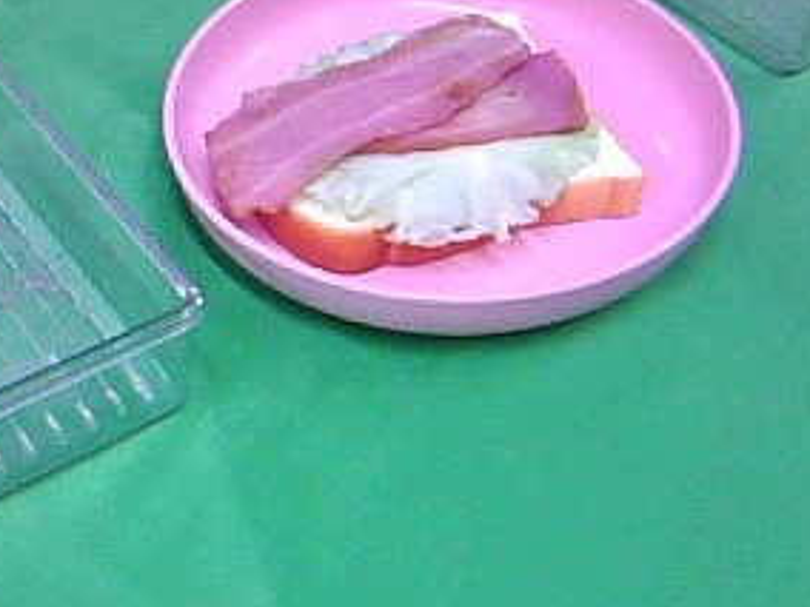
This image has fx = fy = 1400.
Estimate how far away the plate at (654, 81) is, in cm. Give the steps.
Real size ≈ 20.7 cm
Edges: (166, 136), (740, 136)
Size in pixels = 740 - 166 = 574 px
Distance = focal length × real size / size in pixels = 1400 × 20.7 / 574 = 50.5 cm
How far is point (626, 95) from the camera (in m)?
0.55
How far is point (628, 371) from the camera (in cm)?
47.5
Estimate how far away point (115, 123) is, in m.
0.56
